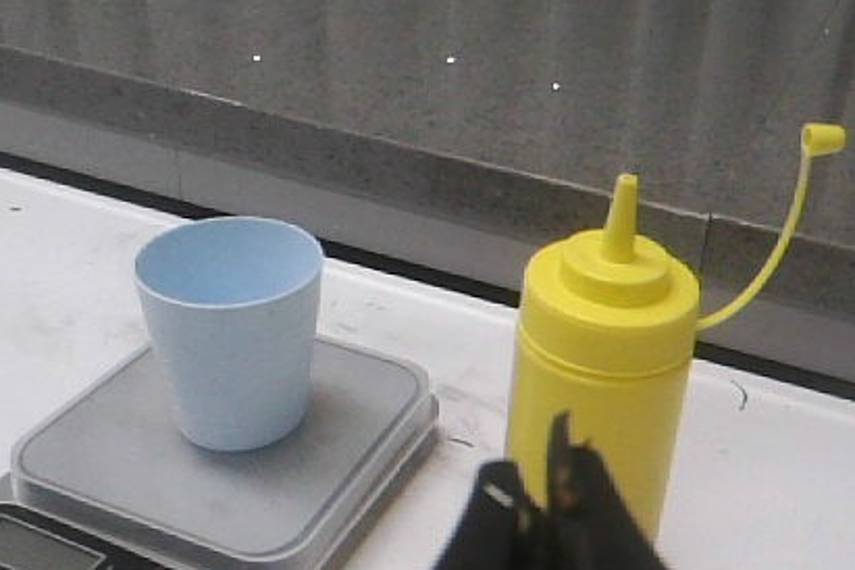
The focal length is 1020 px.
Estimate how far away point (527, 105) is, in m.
0.688
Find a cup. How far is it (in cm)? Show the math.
Pixel: (227, 283)
Edge pixels: (229, 217), (229, 450)
Span in pixels = 450 − 217 = 233 px
Actual span ≈ 10.1 cm
Distance = focal length × actual span ÷ span in pixels = 1020 × 10.1 ÷ 233 = 44.2 cm
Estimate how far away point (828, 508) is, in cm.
50.4
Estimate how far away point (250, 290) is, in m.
0.453
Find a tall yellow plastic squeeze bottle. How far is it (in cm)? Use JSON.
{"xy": [606, 321], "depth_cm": 34.3}
